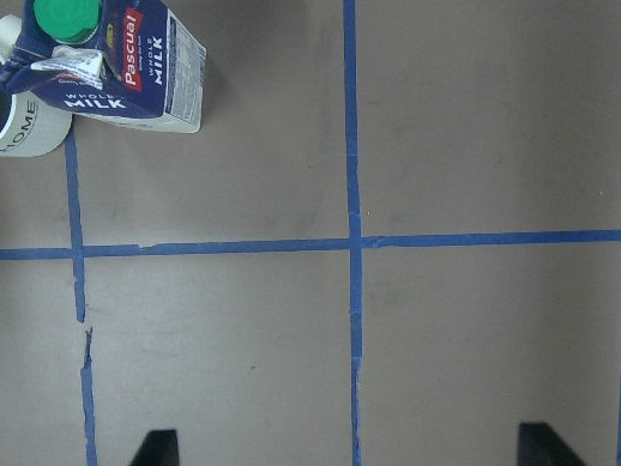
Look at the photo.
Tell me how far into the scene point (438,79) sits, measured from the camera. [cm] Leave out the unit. 46.9
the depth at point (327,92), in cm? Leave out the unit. 47.2
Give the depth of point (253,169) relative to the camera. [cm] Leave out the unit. 47.9
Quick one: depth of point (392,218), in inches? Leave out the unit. 19.0
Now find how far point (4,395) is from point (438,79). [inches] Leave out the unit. 18.8
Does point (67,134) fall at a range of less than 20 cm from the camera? no
